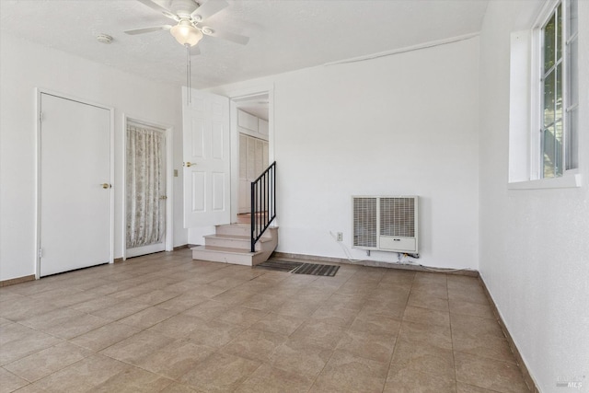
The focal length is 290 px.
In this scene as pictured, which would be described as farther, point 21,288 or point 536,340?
point 21,288

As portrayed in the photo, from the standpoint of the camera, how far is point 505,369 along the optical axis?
1.56 metres

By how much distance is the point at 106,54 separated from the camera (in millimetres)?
3660

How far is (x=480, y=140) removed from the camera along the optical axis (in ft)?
10.3

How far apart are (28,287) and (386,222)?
391 cm

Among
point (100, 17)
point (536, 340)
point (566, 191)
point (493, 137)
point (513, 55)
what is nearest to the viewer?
point (566, 191)

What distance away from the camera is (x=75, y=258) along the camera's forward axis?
3660mm

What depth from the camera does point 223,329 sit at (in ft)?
6.66

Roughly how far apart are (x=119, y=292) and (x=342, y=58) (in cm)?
371

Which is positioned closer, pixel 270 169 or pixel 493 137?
pixel 493 137

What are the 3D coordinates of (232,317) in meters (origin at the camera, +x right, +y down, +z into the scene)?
(-0.47, 0.92, 2.22)

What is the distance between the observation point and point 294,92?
424cm

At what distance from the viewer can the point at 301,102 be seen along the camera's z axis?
4195 mm

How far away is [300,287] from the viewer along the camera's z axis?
2938 millimetres

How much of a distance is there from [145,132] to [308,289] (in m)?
3.51

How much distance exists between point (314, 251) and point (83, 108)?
3.54 m

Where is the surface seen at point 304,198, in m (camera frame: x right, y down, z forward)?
(0.14, 0.03, 4.18)

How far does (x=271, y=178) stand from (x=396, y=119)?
188cm

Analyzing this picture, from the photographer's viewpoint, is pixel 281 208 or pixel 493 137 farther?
pixel 281 208

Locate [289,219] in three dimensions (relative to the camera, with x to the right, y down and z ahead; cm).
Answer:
(-7, 33, 427)

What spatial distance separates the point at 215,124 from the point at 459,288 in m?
3.87

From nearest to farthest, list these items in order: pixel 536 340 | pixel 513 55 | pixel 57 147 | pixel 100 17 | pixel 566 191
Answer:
pixel 566 191
pixel 536 340
pixel 513 55
pixel 100 17
pixel 57 147

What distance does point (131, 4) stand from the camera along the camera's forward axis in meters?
2.66
